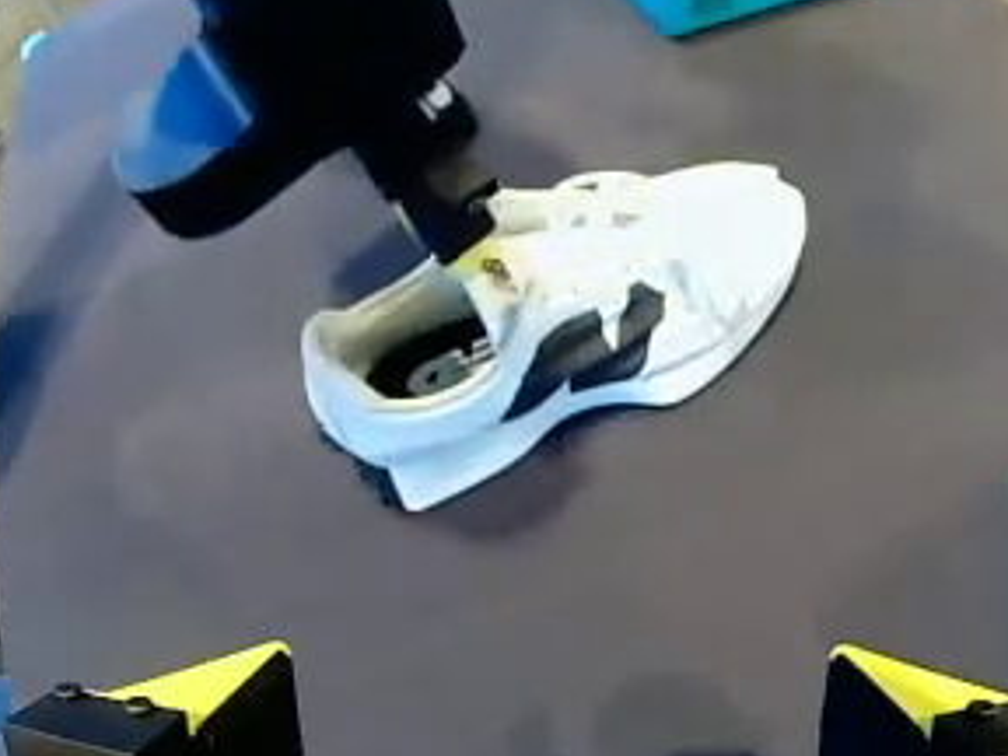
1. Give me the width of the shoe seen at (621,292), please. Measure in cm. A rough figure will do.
12 cm
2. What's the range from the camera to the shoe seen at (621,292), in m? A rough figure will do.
0.35 m
